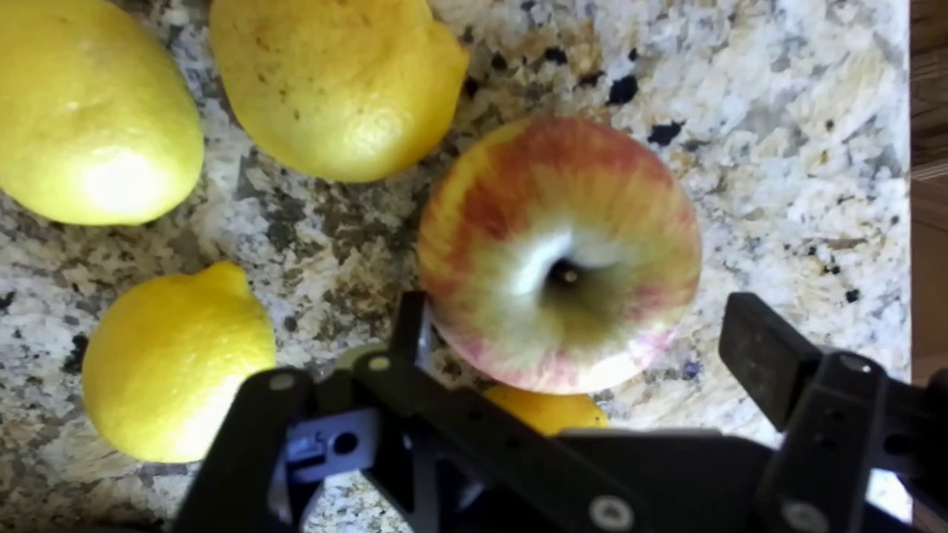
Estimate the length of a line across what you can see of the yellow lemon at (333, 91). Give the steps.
True span ~ 6.1 cm
Edges: (225, 91), (459, 91)
Span in pixels = 459 - 225 = 234 px
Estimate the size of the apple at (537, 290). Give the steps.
True span ~ 7.4 cm
Edges: (490, 375), (626, 134)
Span in pixels = sqrt((626 - 490)**2 + (375 - 134)**2) = 277 px
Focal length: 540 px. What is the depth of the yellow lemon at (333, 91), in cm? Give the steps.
Distance from the camera = focal length * true span / span in pixels = 540 * 6.1 / 234 = 14.1 cm
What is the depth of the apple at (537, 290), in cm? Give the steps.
Distance from the camera = focal length * true span / span in pixels = 540 * 7.4 / 277 = 14.4 cm
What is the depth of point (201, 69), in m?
0.185
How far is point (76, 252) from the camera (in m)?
0.205
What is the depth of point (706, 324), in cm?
22.0
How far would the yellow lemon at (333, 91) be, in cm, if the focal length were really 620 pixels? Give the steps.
Distance from the camera = focal length * true span / span in pixels = 620 * 6.1 / 234 = 16.2 cm
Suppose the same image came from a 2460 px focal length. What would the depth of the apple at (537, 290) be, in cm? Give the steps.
Distance from the camera = focal length * true span / span in pixels = 2460 * 7.4 / 277 = 65.7 cm
